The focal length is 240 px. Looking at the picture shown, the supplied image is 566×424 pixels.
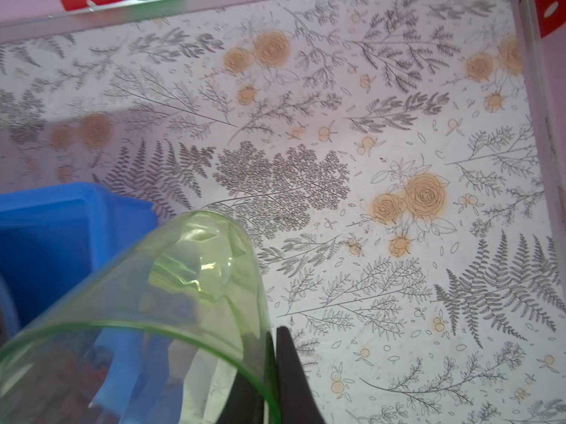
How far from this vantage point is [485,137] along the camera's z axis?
0.847 ft

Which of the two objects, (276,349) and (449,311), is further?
(449,311)

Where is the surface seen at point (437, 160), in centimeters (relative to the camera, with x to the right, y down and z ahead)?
(16.1, -5.1, 25.7)

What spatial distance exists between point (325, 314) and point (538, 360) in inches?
8.28

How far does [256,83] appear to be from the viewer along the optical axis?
259 millimetres

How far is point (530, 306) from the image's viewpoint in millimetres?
253

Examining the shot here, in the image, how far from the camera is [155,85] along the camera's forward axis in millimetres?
259

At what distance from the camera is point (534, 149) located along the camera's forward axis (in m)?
0.258

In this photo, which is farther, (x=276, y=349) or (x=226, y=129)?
(x=226, y=129)

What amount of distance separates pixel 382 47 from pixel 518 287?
270mm

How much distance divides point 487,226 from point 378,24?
0.231m

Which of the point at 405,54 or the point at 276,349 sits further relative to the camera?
the point at 405,54

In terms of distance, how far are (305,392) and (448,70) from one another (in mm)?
320

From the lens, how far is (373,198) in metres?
0.256

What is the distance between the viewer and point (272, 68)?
0.260 metres

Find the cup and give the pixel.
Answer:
(155,293)

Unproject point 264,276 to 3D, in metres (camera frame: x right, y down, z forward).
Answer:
(-0.020, 0.063, 0.253)

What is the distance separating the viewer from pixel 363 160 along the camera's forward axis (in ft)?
0.843
